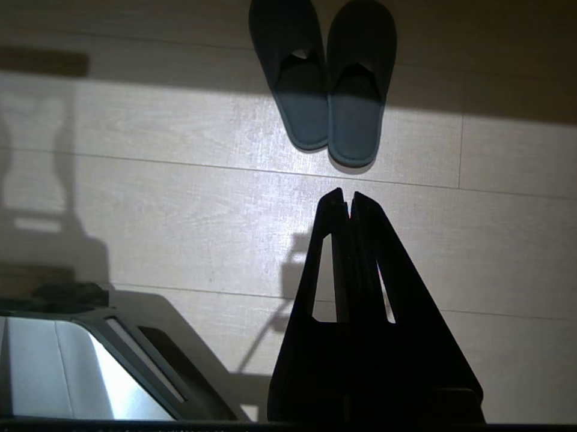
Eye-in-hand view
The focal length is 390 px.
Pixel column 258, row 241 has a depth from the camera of sixty-one centimetres.
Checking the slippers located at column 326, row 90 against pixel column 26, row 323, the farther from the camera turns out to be the slippers located at column 326, row 90.
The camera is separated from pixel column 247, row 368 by sixty centimetres.
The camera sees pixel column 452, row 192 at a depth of sixty-one centimetres.
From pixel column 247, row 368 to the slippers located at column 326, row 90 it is forty-five centimetres.
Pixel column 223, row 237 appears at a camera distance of sixty-two centimetres.
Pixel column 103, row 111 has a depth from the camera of sixty-three centimetres.
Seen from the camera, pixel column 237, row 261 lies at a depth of sixty-one centimetres.
